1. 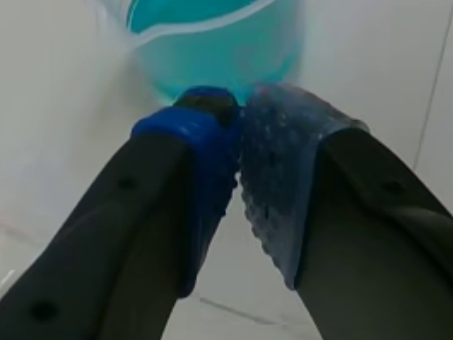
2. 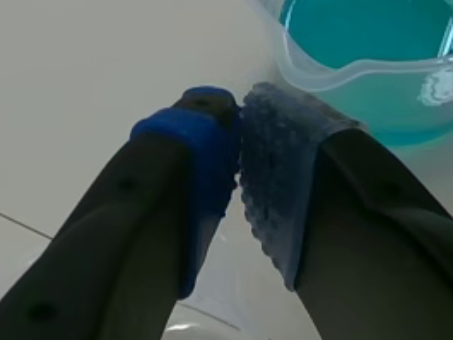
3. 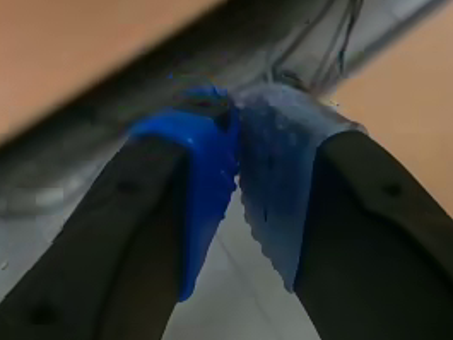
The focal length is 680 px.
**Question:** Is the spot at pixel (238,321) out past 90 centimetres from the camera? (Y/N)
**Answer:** Y

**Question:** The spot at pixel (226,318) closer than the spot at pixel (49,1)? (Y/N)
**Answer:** N

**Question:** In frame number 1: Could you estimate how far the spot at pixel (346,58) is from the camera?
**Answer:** Maybe 30.7 centimetres.

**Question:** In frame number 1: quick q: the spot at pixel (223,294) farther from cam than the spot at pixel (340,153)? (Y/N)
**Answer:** Y

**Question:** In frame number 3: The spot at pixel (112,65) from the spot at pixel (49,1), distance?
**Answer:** I get 6.2 centimetres.

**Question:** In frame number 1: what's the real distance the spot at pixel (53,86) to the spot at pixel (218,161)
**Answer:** Straight line: 22.7 centimetres.

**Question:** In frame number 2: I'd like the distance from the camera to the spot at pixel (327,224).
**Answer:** 10.3 centimetres or so.

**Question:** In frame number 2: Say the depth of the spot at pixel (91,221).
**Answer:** Depth: 8.4 centimetres.

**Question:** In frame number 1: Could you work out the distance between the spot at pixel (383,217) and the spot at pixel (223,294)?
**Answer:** Around 19.6 centimetres.

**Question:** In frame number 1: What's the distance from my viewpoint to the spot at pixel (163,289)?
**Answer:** Its depth is about 10.0 centimetres.

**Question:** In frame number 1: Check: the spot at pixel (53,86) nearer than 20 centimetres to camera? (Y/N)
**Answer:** N

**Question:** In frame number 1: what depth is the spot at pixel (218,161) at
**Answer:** That's 11.8 centimetres.

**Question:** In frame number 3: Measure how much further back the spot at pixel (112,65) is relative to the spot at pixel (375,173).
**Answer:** Close to 35.3 centimetres.

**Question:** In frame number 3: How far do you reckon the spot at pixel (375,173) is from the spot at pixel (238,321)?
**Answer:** They're about 118.5 centimetres apart.

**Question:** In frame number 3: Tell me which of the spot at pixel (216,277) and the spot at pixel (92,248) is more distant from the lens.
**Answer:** I'd go with the spot at pixel (216,277).

